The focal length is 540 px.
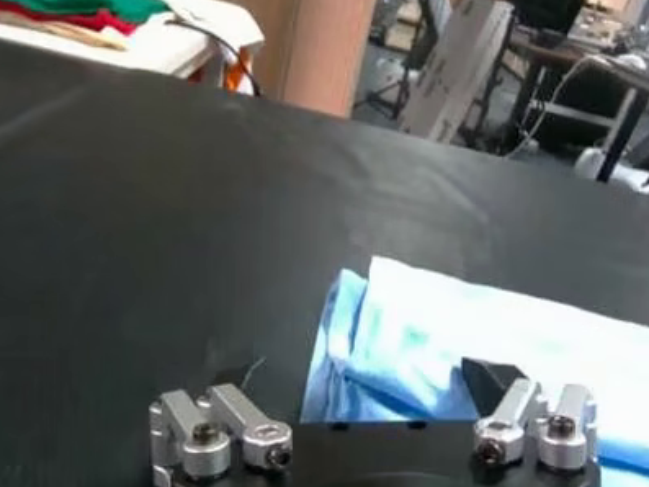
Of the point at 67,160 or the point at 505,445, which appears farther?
the point at 67,160

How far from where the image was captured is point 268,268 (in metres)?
0.30

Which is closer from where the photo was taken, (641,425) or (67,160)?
(641,425)

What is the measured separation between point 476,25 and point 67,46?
219.8 centimetres

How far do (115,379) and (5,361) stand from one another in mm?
42

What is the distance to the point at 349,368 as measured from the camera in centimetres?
22.6

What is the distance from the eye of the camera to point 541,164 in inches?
138.15

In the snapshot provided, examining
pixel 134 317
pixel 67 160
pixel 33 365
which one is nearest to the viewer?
pixel 33 365

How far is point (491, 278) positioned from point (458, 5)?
2733 mm

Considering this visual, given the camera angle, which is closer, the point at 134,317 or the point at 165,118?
the point at 134,317

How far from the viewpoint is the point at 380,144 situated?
20.21 inches

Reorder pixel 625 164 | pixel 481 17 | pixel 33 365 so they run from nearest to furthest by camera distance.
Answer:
pixel 33 365, pixel 481 17, pixel 625 164

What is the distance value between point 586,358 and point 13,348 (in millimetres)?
262

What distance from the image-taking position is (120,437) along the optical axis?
19.5 cm

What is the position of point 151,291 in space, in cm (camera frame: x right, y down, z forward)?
(-8.4, 2.4, 26.5)

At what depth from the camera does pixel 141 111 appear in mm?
454

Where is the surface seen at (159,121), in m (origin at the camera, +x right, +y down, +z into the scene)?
(-0.135, -0.100, 0.446)

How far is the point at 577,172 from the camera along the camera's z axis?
9.939ft

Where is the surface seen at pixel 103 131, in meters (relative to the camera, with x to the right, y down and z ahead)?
(-0.165, -0.084, 0.407)

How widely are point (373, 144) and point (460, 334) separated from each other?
0.927ft

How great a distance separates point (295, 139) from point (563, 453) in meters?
0.37

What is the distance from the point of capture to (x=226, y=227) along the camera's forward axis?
329 millimetres

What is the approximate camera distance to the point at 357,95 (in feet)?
12.64
